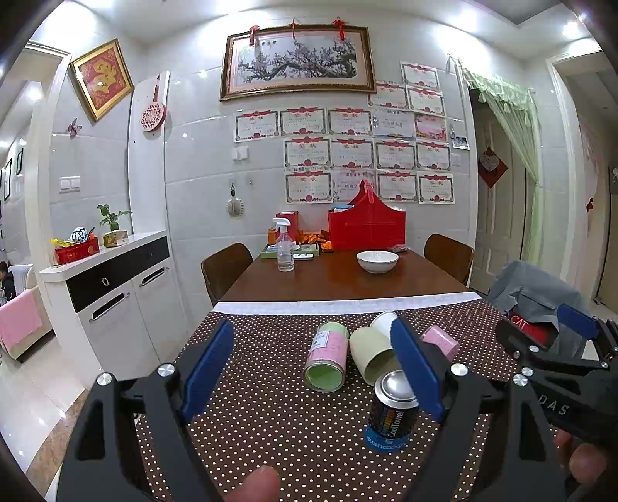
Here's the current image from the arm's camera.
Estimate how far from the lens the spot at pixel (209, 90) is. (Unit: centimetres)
116.6 centimetres.
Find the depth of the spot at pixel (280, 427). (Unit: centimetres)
28.2 centimetres.
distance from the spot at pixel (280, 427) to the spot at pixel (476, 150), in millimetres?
1840 millimetres.
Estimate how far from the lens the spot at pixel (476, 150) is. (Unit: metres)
1.241 metres.
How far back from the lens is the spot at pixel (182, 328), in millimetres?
1530 millimetres.
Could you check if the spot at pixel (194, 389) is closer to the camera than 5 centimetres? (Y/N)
N.
